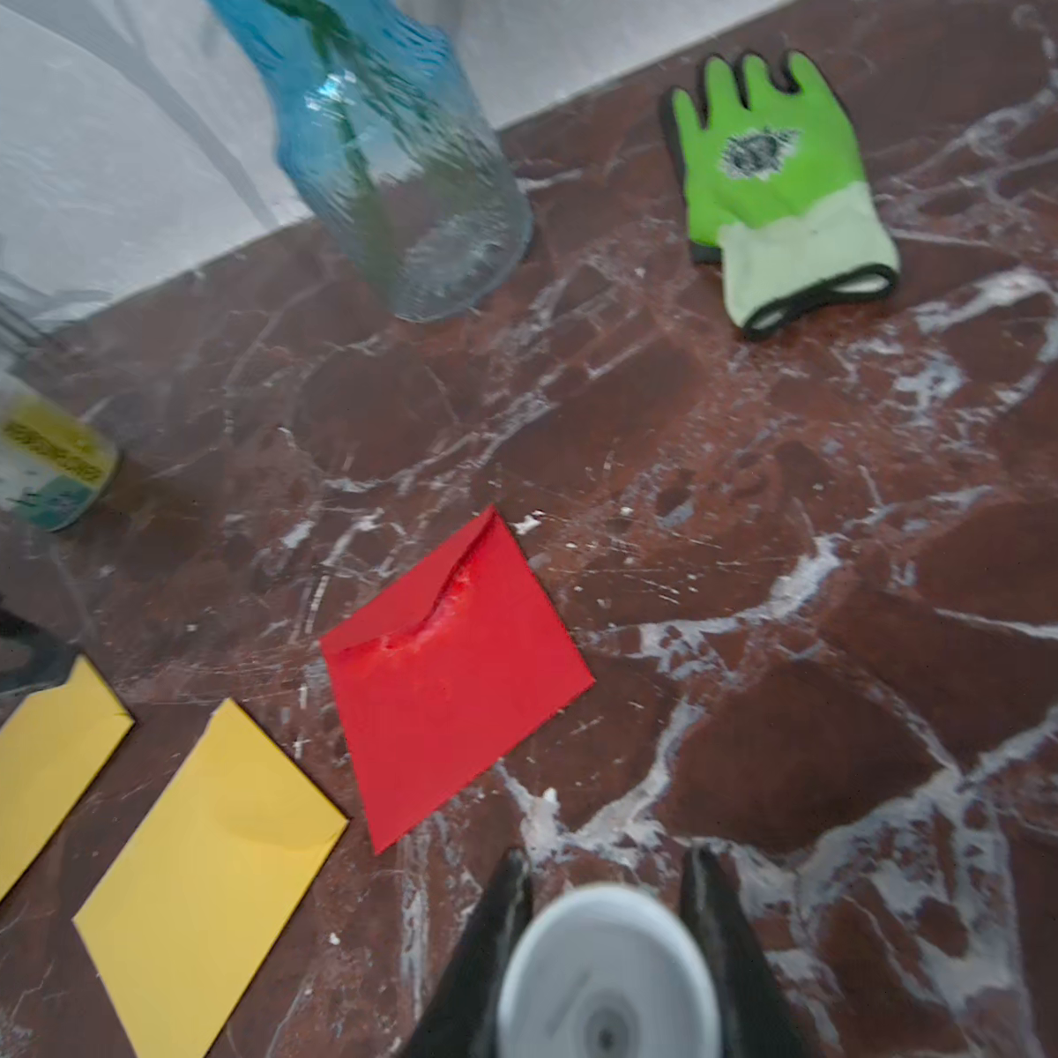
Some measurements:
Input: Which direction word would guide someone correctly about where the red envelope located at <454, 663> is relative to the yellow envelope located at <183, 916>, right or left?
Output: right
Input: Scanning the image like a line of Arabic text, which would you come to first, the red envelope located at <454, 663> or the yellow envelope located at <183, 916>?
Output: the red envelope
